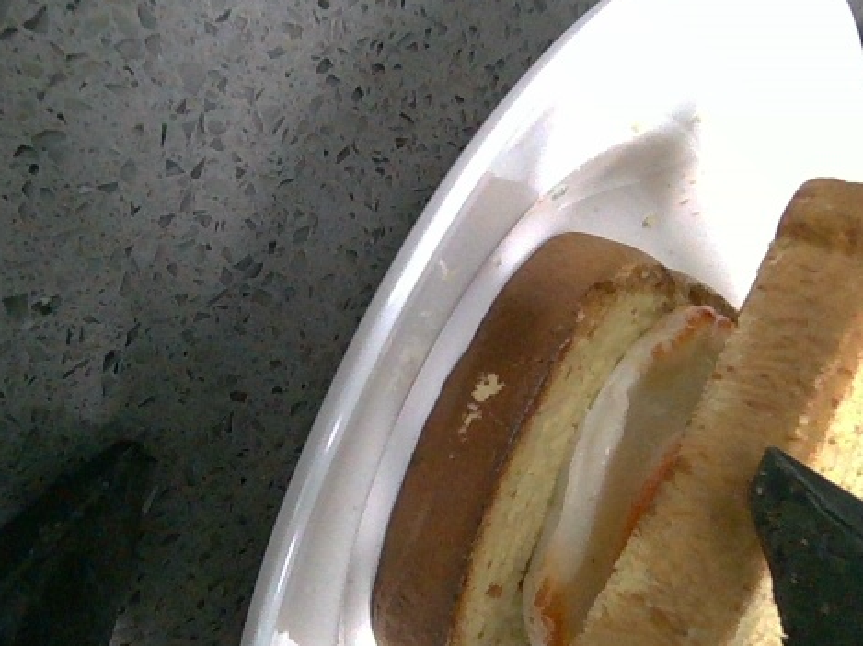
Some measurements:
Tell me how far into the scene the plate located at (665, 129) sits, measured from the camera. That's 138 mm.
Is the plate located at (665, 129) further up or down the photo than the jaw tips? The plate located at (665, 129) is further up in the photo.
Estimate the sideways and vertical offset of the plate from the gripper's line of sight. Move 45 mm right and 32 mm up to align with the plate.
